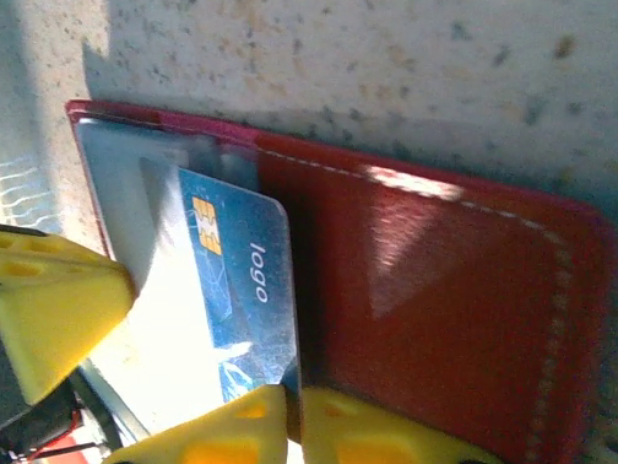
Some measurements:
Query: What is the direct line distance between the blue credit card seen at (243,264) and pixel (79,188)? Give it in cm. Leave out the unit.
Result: 14.3
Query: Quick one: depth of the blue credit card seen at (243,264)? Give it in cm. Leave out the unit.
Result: 8.8
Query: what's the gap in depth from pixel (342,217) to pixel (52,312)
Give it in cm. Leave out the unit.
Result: 5.2
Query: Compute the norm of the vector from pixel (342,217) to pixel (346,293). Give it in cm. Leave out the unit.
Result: 1.3
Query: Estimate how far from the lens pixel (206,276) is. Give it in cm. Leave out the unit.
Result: 10.3
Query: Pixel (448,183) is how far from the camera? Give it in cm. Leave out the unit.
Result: 6.0
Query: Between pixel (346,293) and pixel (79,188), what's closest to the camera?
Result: pixel (346,293)
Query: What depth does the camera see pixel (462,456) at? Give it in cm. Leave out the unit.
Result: 6.5
